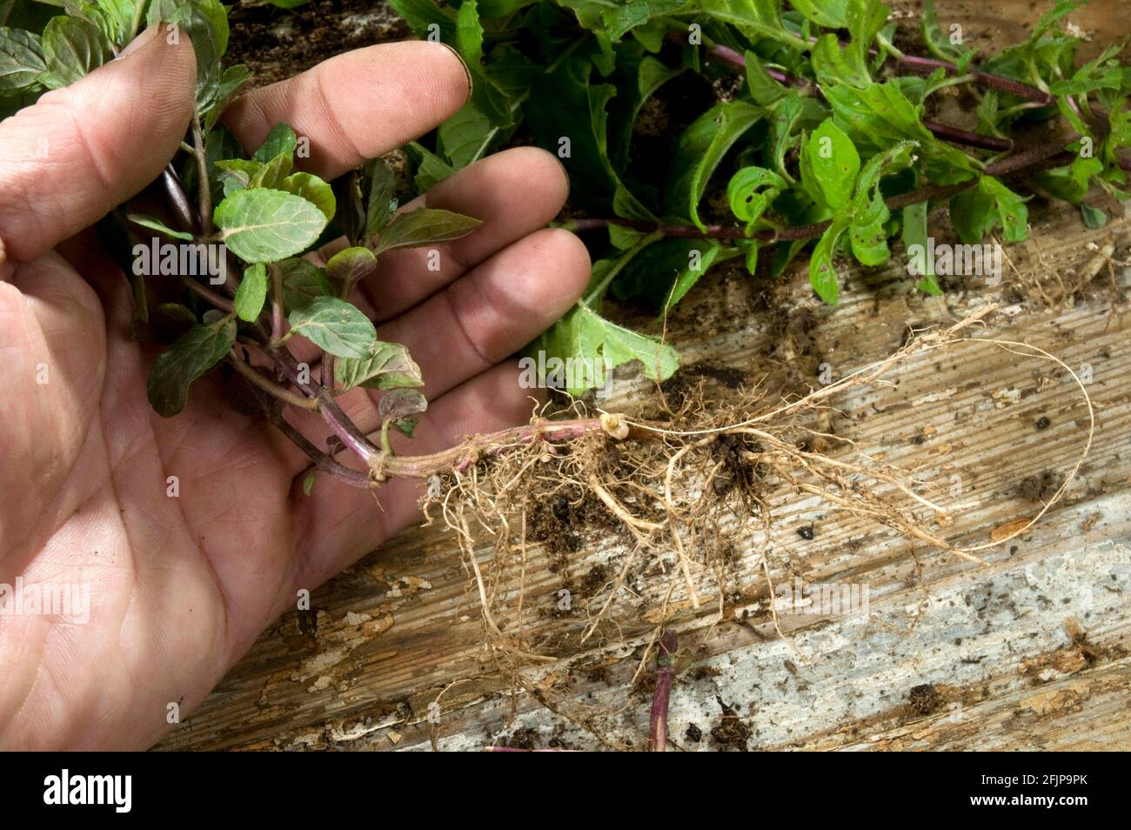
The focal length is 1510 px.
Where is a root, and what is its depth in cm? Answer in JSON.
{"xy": [670, 505], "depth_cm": 34.4}
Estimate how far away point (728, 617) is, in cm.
38.6
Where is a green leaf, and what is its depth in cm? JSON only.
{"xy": [603, 347], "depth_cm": 36.5}
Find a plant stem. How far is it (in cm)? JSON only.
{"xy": [814, 230], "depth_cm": 37.1}
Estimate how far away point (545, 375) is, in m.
0.380
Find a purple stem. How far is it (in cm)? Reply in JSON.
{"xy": [930, 125], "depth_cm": 37.7}
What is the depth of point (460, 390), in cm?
37.8
